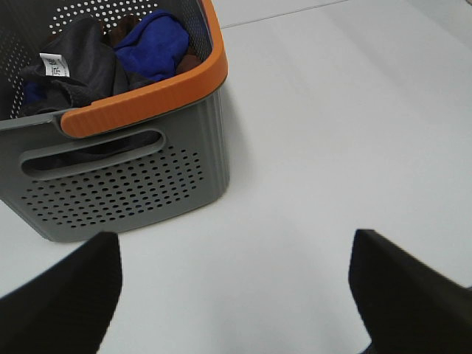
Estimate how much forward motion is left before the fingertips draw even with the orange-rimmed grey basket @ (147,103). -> 181 mm
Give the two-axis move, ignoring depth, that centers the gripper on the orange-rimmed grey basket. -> Left: 65 mm, up: 13 mm
